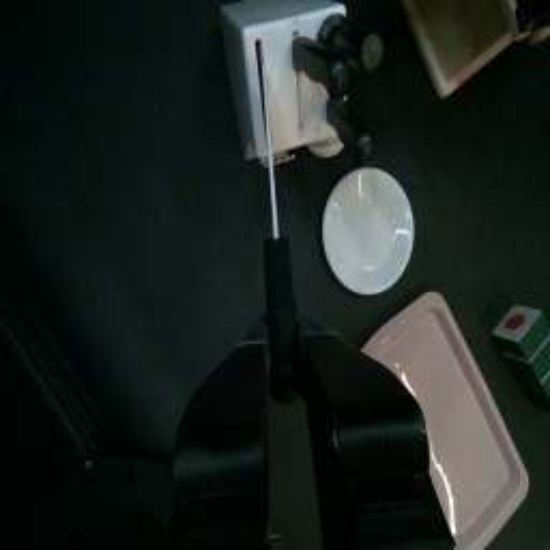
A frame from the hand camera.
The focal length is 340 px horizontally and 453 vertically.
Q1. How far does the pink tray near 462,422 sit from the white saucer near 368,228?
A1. 191 mm

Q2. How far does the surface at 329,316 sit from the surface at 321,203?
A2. 87 mm

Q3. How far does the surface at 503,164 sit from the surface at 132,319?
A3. 401 mm

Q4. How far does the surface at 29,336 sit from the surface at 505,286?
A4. 488 mm

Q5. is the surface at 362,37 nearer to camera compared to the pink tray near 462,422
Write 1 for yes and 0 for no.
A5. 1

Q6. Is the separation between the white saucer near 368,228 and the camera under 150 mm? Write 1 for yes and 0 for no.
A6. 0

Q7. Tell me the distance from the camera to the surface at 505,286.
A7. 360 mm

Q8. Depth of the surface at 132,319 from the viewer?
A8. 330 mm

